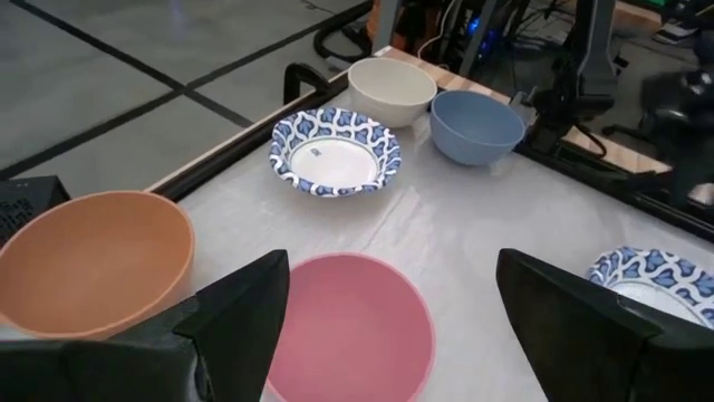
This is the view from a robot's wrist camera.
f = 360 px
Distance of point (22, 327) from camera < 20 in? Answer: Yes
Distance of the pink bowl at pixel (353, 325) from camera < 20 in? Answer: Yes
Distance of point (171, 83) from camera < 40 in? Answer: No
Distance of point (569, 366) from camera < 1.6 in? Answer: No
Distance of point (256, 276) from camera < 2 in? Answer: No
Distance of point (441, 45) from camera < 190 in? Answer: Yes
